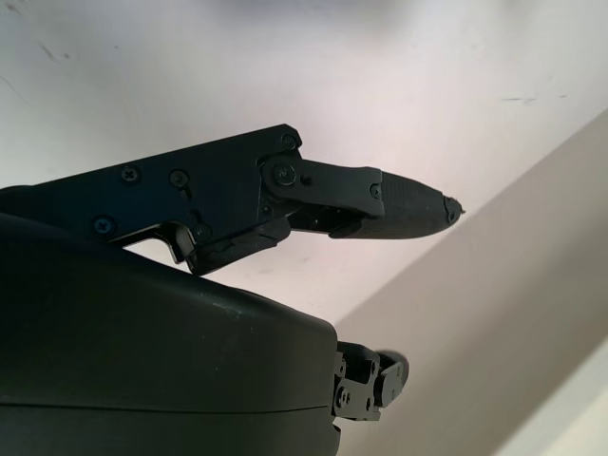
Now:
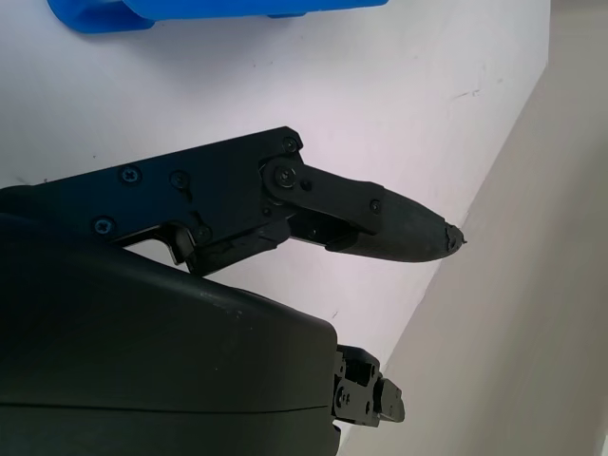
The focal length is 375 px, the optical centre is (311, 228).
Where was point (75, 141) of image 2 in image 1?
[93, 23]
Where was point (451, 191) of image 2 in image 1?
[462, 189]
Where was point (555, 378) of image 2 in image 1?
[480, 388]
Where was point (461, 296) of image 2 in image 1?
[430, 288]
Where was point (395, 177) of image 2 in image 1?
[407, 157]
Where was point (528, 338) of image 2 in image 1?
[473, 347]
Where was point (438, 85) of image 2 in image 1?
[488, 81]
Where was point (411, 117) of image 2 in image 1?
[446, 104]
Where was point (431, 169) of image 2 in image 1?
[448, 162]
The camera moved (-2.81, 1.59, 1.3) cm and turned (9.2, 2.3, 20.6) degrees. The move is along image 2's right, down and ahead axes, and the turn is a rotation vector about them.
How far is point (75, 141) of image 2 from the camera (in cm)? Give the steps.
In image 1: (93, 23)
Lens distortion: small
With the camera's turn undone = (93, 23) rotated by (-9.2, -2.3, -20.6) degrees = (39, 177)
Parallax in x = 39 − 75 = -36 px
Pixels from centre = 39 − 311 = -272 px
Depth = (focal length × move right − pixels from centre × move ahead) / parallax = (375 × (-2.81) − (-272) × 1.3) / (-36) = (-1053.75 − (-353.6)) / (-36) = -700.15 / (-36) = 19.4 cm
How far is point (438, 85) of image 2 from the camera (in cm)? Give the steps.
In image 1: (488, 81)
Lens distortion: small
With the camera's turn undone = (488, 81) rotated by (-9.2, -2.3, -20.6) degrees = (413, 102)
Parallax in x = 413 − 438 = -25 px
Pixels from centre = 413 − 311 = 102 px
Depth = (focal length × move right − pixels from centre × move ahead) / parallax = (375 × (-2.81) − 102 × 1.3) / (-25) = (-1053.75 − 132.6) / (-25) = -1186.35 / (-25) = 47.5 cm
